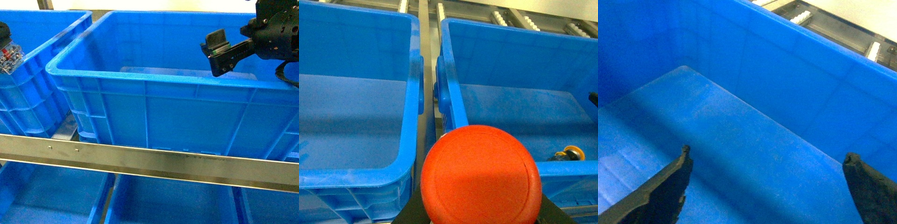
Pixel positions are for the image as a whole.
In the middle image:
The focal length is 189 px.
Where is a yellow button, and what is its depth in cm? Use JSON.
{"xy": [572, 153], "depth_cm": 36.2}
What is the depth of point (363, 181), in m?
0.142
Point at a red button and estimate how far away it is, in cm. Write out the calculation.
Position in the image: (481, 174)
Endpoints: (421, 174), (539, 174)
Apparent span = 539 - 421 = 118 px
Physical span: about 3.9 cm
Distance from the camera = focal length * physical span / apparent span = 189 * 3.9 / 118 = 6.2 cm
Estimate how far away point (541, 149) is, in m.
0.408
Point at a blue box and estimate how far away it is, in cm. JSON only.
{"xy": [453, 98], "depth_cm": 22.2}
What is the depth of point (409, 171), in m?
0.163
